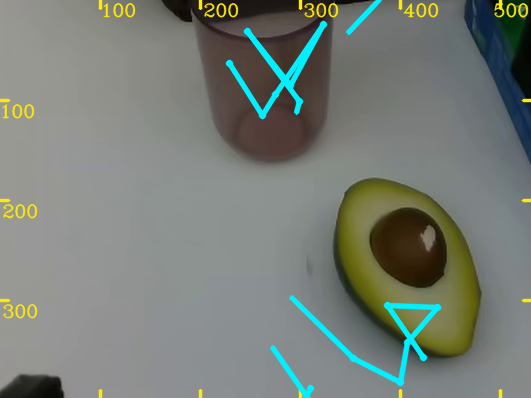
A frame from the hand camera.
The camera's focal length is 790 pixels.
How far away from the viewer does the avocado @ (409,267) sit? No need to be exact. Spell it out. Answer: thirty-six centimetres
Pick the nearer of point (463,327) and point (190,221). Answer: point (463,327)
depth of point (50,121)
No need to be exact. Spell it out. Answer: forty-seven centimetres
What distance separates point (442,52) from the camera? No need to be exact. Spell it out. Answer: fifty centimetres
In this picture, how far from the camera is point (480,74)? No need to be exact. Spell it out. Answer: forty-nine centimetres
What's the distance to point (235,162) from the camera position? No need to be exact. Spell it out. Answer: forty-five centimetres
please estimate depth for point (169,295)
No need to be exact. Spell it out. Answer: forty centimetres
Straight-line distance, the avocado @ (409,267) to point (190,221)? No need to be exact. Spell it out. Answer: thirteen centimetres
